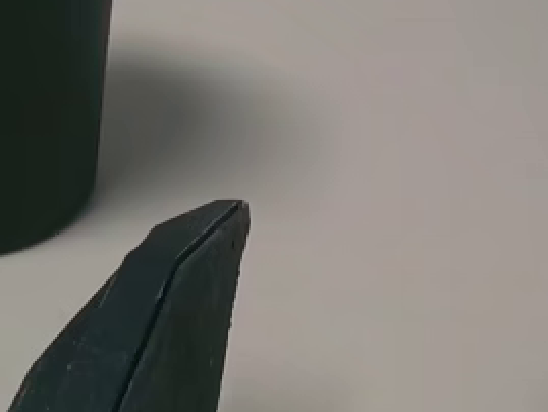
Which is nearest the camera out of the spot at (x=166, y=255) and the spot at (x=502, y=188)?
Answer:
spot at (x=166, y=255)
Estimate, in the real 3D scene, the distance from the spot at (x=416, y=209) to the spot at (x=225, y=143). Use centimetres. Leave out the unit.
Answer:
6
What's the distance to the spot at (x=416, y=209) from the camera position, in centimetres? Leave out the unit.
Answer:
23
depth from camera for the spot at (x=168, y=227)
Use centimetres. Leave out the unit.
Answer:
11
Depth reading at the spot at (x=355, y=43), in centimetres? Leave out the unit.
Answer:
31
